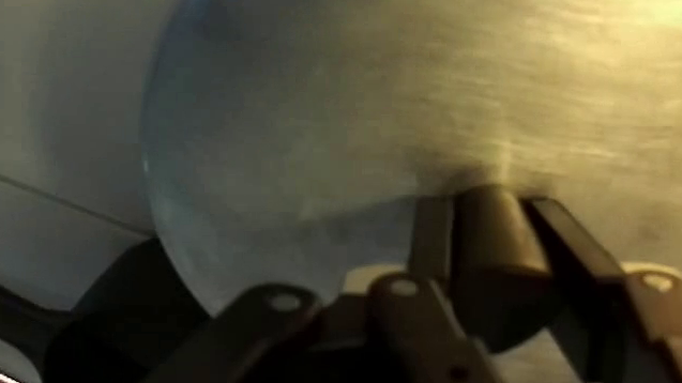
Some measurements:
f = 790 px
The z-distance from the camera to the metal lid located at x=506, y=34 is 14.5 centimeters.
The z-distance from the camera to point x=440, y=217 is 15.4 centimeters.
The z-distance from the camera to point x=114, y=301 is 23.6 centimeters.
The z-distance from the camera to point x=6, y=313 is 23.8 centimeters.
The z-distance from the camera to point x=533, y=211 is 16.2 centimeters.
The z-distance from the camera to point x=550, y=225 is 15.5 centimeters.
